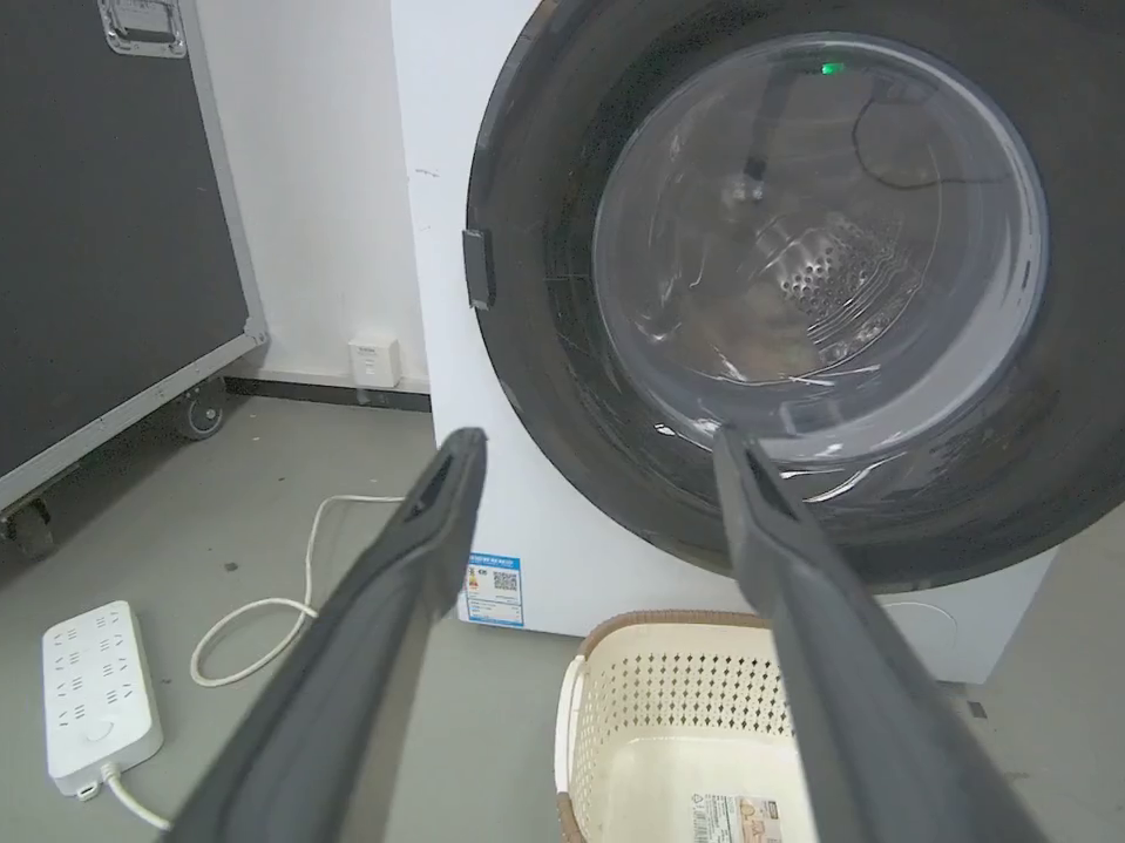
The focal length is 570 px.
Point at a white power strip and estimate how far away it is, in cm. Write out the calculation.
Position in the image: (96, 681)
Opposite edges: (46, 713), (150, 689)
Apparent size = sqrt((150 - 46)^2 + (713 - 689)^2) = 107 px
Actual size: about 10.9 cm
Distance = focal length * actual size / apparent size = 570 * 10.9 / 107 = 58.1 cm
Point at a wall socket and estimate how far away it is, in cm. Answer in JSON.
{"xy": [372, 349], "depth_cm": 119.1}
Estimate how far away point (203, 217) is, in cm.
102.1
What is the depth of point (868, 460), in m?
0.496
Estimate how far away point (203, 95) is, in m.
0.984
